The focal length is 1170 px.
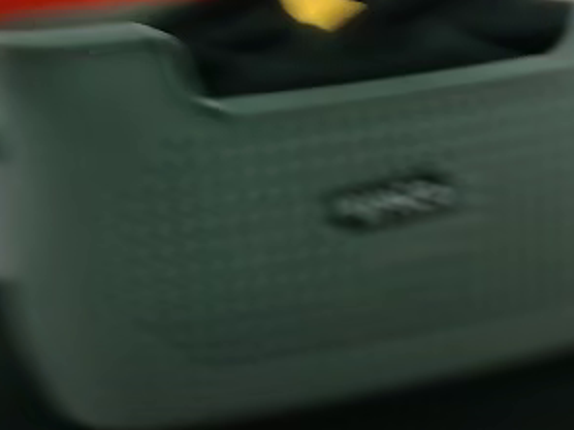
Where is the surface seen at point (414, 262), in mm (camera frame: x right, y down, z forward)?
(60, 22, 564)

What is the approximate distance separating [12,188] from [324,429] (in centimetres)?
18.2

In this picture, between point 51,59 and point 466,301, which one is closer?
point 51,59

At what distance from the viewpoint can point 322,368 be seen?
56.9 cm

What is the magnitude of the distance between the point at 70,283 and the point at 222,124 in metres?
0.098

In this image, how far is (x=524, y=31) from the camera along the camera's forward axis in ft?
1.876

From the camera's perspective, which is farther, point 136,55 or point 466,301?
point 466,301

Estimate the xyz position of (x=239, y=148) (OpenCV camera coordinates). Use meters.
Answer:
(-0.021, -0.029, 0.515)

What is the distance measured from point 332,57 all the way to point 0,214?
0.167 metres

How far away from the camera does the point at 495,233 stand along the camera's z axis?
1.876 ft

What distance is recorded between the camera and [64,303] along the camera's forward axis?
0.524 m

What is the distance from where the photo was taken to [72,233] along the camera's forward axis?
1.677 ft

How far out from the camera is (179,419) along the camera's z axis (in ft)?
1.813

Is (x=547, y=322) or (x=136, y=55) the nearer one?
(x=136, y=55)

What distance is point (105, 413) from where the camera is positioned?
21.49 inches

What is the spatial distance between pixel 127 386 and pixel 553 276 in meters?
0.217

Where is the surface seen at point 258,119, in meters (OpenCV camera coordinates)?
(-0.012, -0.042, 0.513)

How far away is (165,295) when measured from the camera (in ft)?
1.736

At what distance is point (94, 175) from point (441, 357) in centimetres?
20.1

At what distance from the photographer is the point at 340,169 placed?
0.534m

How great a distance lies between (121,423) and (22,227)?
10.6 centimetres
